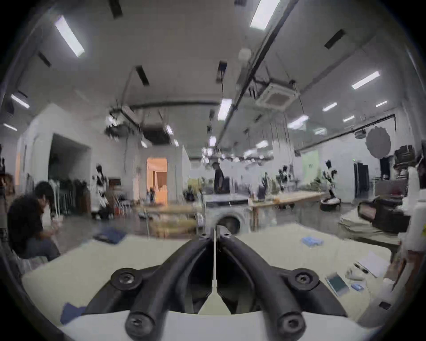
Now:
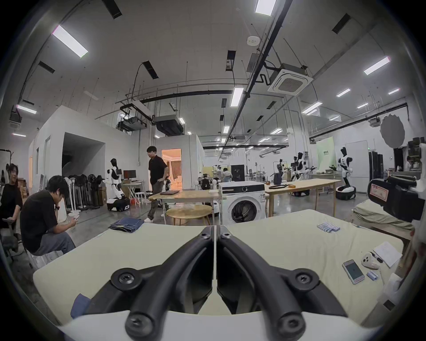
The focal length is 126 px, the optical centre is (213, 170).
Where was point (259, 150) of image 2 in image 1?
[245, 163]
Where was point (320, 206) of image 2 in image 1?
[304, 219]
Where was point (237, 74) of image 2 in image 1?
[226, 87]
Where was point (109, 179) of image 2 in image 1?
[93, 186]
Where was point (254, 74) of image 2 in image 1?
[242, 88]
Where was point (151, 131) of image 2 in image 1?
[138, 138]
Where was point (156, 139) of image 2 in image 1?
[143, 147]
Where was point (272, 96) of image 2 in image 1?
[259, 110]
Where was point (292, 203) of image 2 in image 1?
[277, 216]
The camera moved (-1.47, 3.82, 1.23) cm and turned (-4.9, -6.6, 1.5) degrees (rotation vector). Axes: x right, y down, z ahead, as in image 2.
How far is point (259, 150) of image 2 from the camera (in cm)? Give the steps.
Match in image 1: (245, 163)
Lens distortion: small
With the camera's turn undone = (245, 163) rotated by (4.9, 6.6, -1.5) degrees = (261, 151)
Parallax in x = 261 − 259 = 2 px, too small to triangulate
Depth ≈ 852.0 cm
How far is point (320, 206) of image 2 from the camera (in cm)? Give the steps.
Match in image 1: (304, 219)
Lens distortion: too large to triangulate
Depth ≈ 241.0 cm
